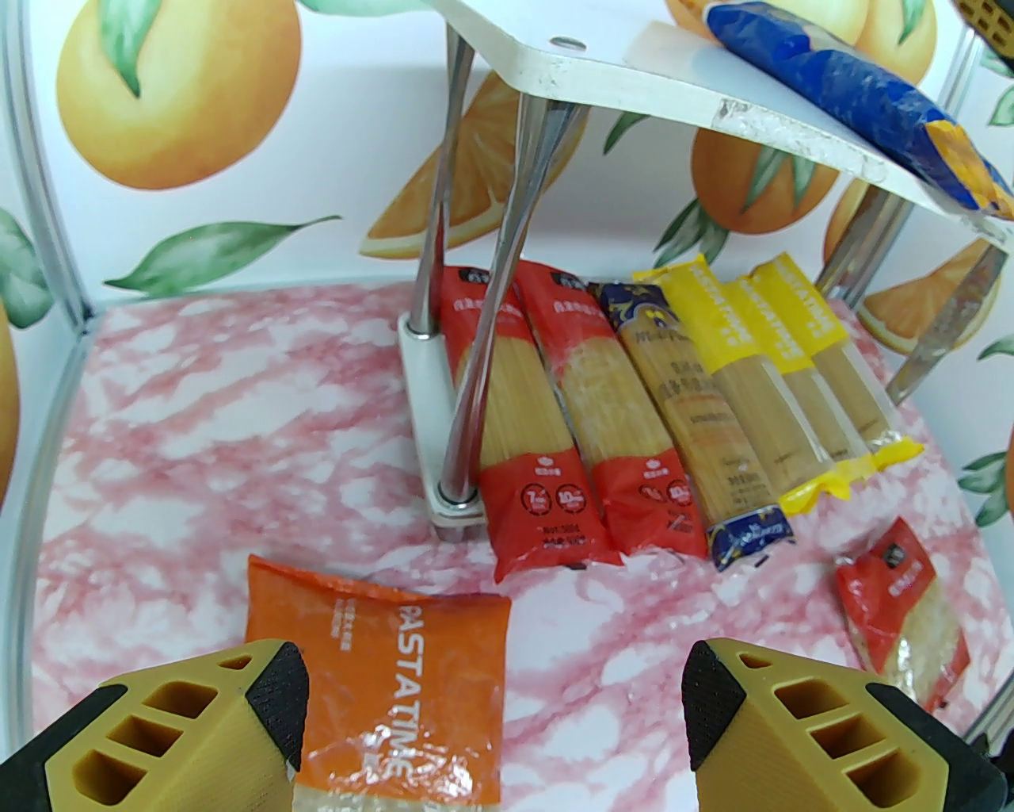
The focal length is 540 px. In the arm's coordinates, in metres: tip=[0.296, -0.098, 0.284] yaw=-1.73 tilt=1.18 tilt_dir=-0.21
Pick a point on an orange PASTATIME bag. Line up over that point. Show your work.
Orange PASTATIME bag: pixel (406, 669)
Spot straight below the gripper: (418, 742)
Gap right in the image ≈ -0.007 m
Gap up in the image ≈ 0.046 m
Image right, in the arm's axes = (cos(yaw), sin(yaw)) = (cos(-1.73), sin(-1.73)) = (-0.159, -0.987)
Image up, in the arm's axes = (-sin(yaw), cos(yaw)) = (0.987, -0.159)
Move = gap right × image right + gap up × image up = -0.007 × (-0.159, -0.987) + 0.046 × (0.987, -0.159) = (0.047, 0.000) m
Target = tip + move = (0.296, -0.098) + (0.047, 0.000) = (0.343, -0.098) m
Distance to move = √(0.047² + 0.000²) = 0.047 m
Already lined up (within 0.02 m)? 0.047 ≥ 0.02, so no
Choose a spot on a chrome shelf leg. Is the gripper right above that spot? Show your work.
Chrome shelf leg: pixel (547, 125)
Spot straight below the gripper: (418, 742)
Gap right in the image ≈ 0.020 m
Gap up in the image ≈ 0.145 m
Image right, in the arm's axes = (cos(yaw), sin(yaw)) = (cos(-1.73), sin(-1.73)) = (-0.159, -0.987)
Image up, in the arm's axes = (-sin(yaw), cos(yaw)) = (0.987, -0.159)
Move = gap right × image right + gap up × image up = 0.020 × (-0.159, -0.987) + 0.145 × (0.987, -0.159) = (0.140, -0.043) m
Target = tip + move = (0.296, -0.098) + (0.140, -0.043) = (0.436, -0.141) m
Distance to move = √(0.140² + (-0.043)²) = 0.146 m
Lined up (within 0.02 m)? 0.146 ≥ 0.02, so no
